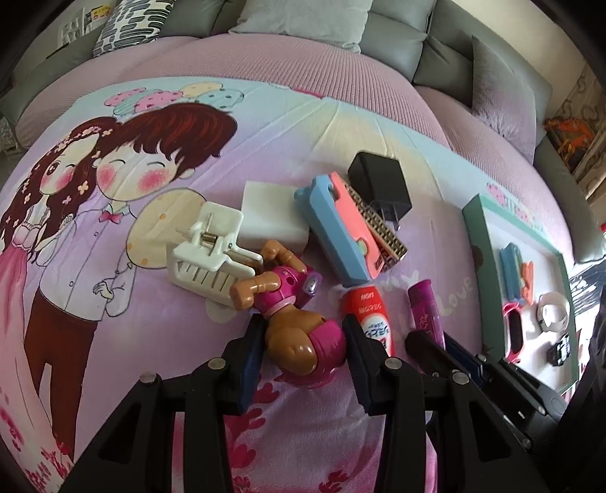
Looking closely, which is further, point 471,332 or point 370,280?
point 471,332

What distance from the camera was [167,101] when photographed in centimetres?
19.6

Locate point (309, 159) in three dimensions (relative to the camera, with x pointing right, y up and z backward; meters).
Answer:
(0.006, 0.088, -0.189)

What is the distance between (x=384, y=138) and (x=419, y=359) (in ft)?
0.770

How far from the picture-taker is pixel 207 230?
101 millimetres

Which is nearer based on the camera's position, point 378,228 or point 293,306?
point 293,306

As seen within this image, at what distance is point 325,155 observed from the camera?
7.73 inches

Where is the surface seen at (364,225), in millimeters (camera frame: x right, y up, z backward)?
(41, 23, -147)

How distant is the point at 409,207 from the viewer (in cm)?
16.6

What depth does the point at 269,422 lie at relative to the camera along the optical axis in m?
0.105

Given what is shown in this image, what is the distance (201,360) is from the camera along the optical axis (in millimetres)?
111

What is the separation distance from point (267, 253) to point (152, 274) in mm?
77

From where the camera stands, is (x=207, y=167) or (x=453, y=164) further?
(x=453, y=164)

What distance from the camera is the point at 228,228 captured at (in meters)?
0.102

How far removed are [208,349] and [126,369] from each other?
0.184 feet

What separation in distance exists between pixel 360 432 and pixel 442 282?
5.17 inches

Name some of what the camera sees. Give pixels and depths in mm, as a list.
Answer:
- cartoon-printed pink bedspread (113,265): 120 mm

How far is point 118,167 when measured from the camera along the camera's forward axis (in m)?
0.147
